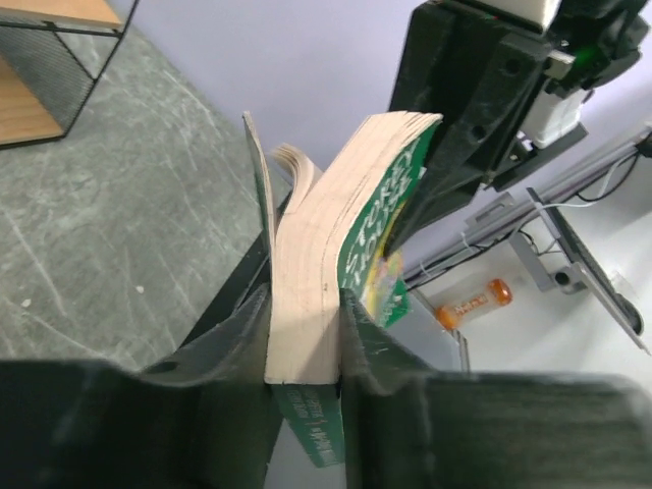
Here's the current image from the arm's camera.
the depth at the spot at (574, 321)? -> About 0.943 m.
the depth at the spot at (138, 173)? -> About 0.525 m.
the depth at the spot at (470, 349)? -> About 1.049 m.
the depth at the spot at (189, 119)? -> About 0.677 m.
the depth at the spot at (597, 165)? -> About 0.674 m.
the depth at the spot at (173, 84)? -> About 0.699 m.
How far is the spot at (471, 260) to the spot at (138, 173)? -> About 0.716 m.
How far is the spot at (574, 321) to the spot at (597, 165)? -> About 0.435 m.
